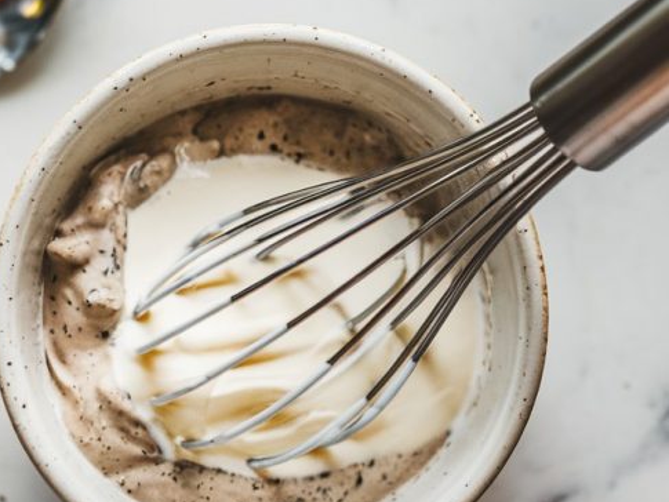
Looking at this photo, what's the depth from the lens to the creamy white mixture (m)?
0.460
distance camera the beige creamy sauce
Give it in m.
0.465
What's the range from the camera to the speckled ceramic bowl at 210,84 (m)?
0.469
